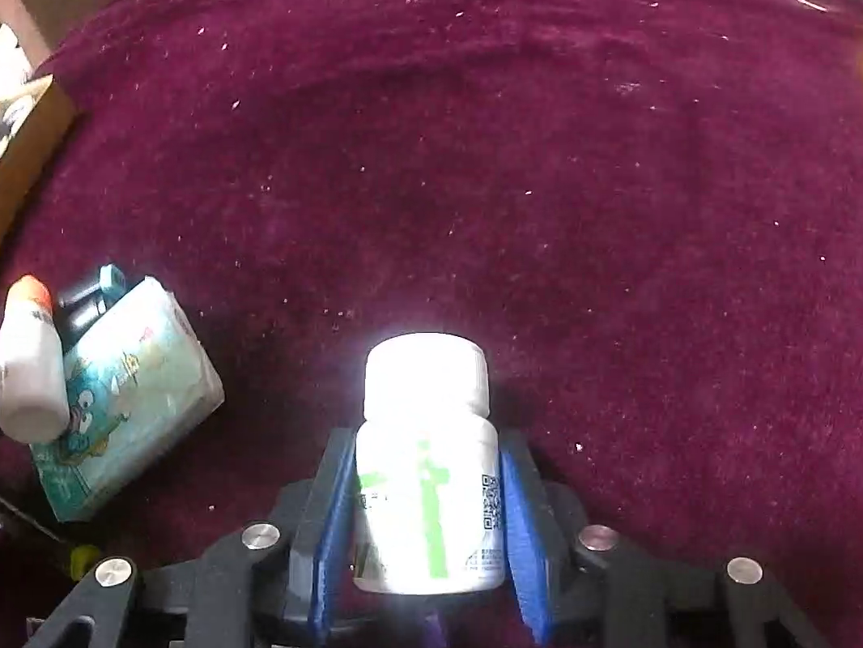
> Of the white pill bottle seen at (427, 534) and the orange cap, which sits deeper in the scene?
the orange cap
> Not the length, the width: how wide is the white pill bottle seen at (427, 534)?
3.1 cm
